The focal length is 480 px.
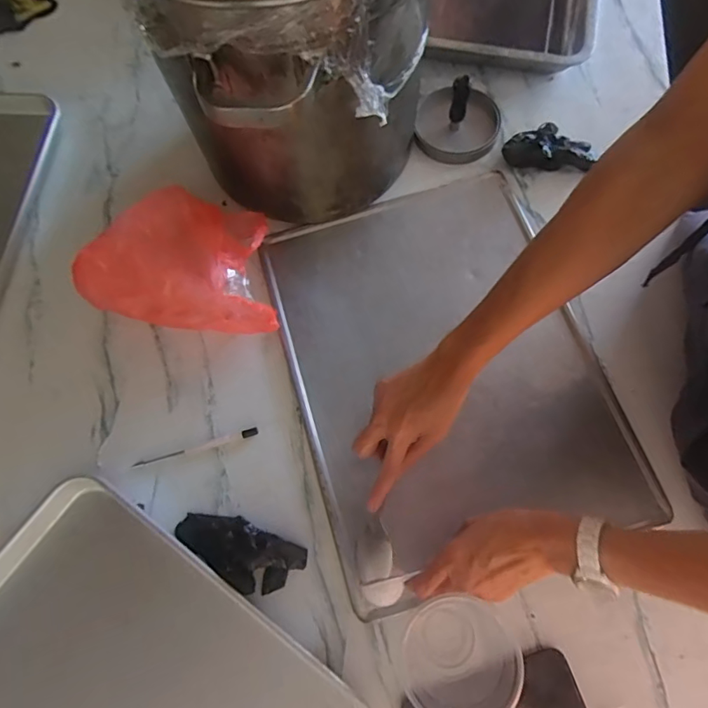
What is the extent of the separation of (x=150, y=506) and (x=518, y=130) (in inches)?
26.30

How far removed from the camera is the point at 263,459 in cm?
52.9

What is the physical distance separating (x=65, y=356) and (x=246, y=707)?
431 millimetres

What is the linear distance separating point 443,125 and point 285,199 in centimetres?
25.8

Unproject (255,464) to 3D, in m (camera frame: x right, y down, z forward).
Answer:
(-0.107, 0.121, 0.529)

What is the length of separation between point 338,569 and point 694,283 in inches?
17.66

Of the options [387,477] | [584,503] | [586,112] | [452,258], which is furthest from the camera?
[586,112]

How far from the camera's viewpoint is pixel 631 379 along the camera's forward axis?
542 mm

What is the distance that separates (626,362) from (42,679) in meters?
0.686

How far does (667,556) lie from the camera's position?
33.5 centimetres

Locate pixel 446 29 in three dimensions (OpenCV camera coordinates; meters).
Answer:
(0.142, -0.499, 0.744)

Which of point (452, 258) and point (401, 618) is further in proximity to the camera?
point (452, 258)

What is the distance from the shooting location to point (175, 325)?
56.5 centimetres

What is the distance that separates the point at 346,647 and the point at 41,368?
1.516 ft

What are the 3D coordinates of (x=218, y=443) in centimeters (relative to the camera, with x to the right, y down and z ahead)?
(-15.0, 9.9, 53.7)

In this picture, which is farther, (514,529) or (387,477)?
(387,477)

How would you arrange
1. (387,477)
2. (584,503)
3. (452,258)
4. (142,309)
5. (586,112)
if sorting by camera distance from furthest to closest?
1. (586,112)
2. (452,258)
3. (142,309)
4. (584,503)
5. (387,477)

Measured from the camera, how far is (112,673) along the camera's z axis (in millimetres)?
485

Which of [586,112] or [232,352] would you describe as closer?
[232,352]

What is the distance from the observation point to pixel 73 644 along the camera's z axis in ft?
1.607

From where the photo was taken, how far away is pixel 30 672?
47.2 centimetres

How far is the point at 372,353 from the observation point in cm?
56.8

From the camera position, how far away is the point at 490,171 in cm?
63.5
